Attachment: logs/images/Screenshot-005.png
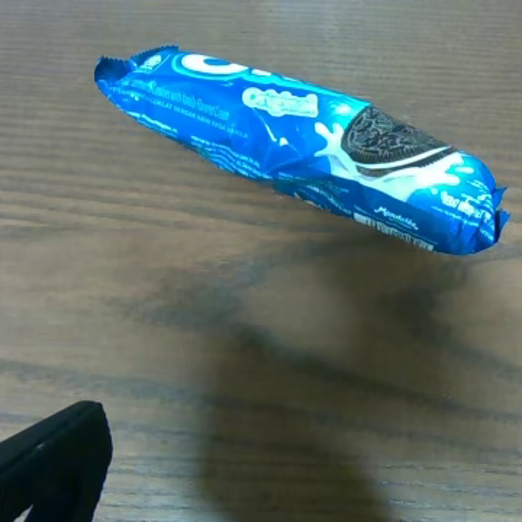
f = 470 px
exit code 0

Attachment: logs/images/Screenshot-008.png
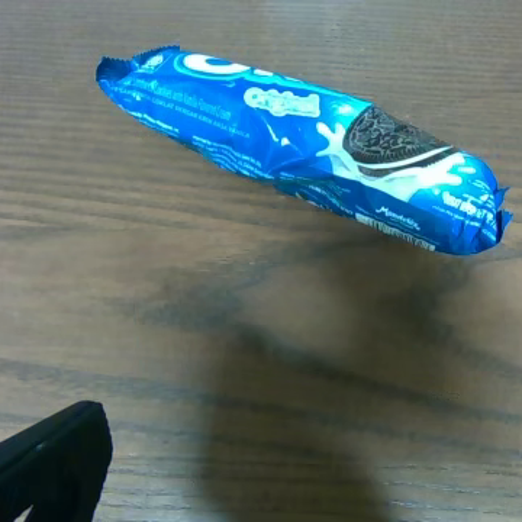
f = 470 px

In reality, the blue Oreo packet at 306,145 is 46 mm wide.
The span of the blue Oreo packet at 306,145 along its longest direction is 184 mm.
